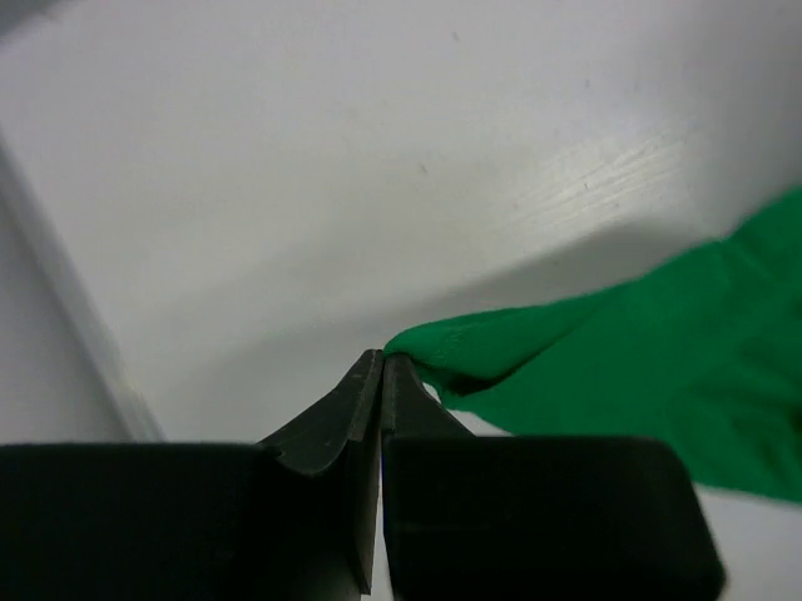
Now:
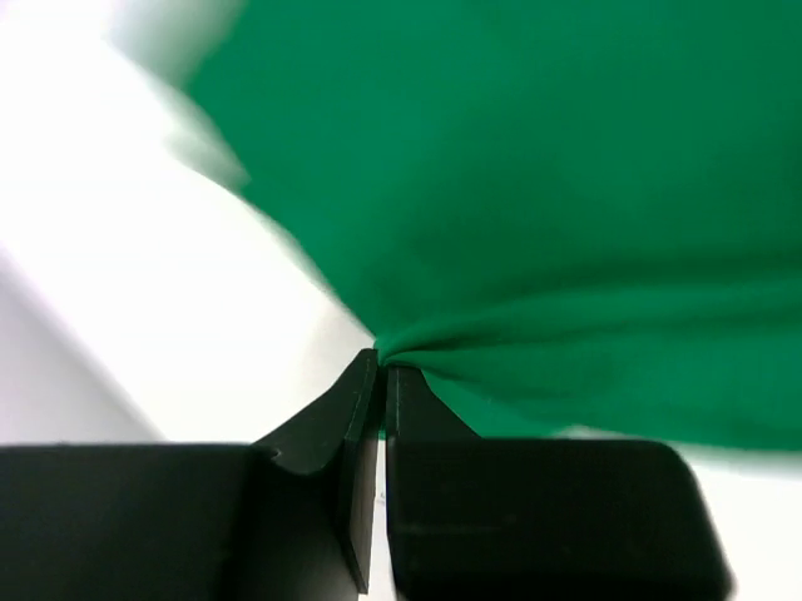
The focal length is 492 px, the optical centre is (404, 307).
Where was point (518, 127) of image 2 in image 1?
[461, 186]
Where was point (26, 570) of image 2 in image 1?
on the gripper
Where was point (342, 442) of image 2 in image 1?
on the gripper
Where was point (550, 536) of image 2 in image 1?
on the gripper
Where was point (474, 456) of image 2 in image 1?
on the gripper
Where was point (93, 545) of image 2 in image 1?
on the gripper
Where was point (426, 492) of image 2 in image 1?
on the gripper
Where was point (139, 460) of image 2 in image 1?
on the gripper
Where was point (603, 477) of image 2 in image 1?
on the gripper
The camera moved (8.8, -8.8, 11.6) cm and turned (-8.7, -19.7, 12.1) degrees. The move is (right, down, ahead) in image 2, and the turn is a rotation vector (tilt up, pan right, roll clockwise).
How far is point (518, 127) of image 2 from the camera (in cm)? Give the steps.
Same point in image 1: (461, 186)
Lens distortion: small
With the camera's turn undone = (461, 186) rotated by (8.7, 19.7, -12.1) degrees = (614, 55)
Disparity in x = 614 - 518 = 96 px
Pixels from centre = 614 - 404 = 210 px
Depth = (focal length * move right - pixels from centre * move ahead) / disparity = (492 * 8.8 - 210 * 11.6) / 96 = (4329.6 - 2436) / 96 = 1893.6 / 96 = 19.7 cm
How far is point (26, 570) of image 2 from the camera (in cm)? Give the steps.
Same point in image 1: it moves with the camera, so can't triangulate
Depth ≈ 2.8 cm
